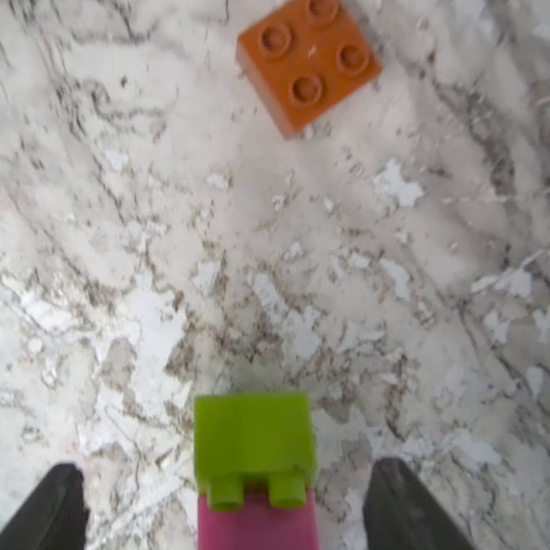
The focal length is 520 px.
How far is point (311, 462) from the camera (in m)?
0.133
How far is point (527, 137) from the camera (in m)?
0.171
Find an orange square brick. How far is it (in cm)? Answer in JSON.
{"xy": [304, 54], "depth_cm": 15.3}
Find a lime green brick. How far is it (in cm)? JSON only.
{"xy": [252, 431], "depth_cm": 13.7}
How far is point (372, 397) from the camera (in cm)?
16.9
